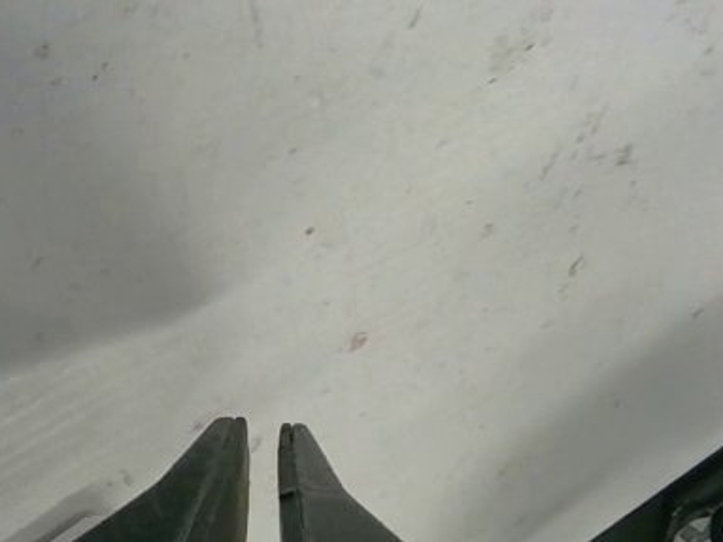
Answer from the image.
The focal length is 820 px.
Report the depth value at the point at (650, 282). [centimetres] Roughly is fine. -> Looks like 28 centimetres.
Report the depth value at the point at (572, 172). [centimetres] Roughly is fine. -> Looks like 22 centimetres.
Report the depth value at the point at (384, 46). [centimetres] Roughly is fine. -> Looks like 16 centimetres.
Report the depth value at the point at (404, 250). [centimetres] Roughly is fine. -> Looks like 20 centimetres.
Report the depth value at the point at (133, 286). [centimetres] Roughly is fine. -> Looks like 16 centimetres.
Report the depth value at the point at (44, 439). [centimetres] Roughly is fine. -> Looks like 16 centimetres.
